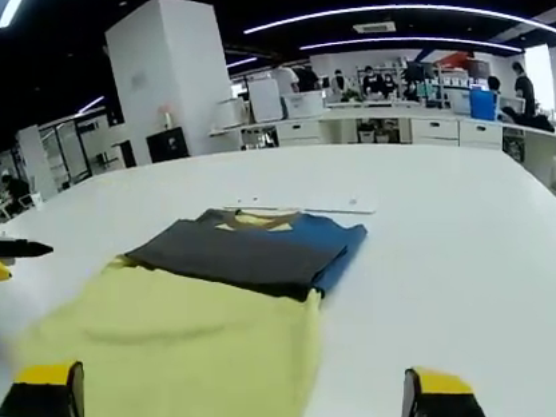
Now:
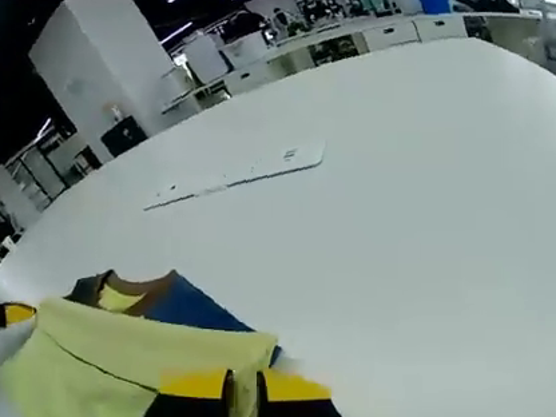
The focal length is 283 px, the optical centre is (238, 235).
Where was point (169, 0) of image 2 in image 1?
[245, 31]
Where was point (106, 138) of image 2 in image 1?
[150, 140]
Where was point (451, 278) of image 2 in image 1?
[443, 278]
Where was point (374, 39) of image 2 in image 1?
[419, 129]
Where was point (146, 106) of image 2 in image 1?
[197, 123]
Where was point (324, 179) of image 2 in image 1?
[375, 222]
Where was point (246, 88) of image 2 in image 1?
[295, 140]
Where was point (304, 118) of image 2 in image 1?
[360, 181]
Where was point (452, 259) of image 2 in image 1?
[444, 271]
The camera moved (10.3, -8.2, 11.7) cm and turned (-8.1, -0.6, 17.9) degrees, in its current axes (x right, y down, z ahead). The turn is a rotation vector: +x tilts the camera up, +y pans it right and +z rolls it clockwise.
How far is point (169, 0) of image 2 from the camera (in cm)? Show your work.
Match in image 1: (245, 31)
Lens distortion: too large to triangulate
Depth by eye ≈ 343.9 cm
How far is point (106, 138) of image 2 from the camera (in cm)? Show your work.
Match in image 1: (150, 140)
Lens distortion: too large to triangulate
Depth by eye ≈ 243.1 cm
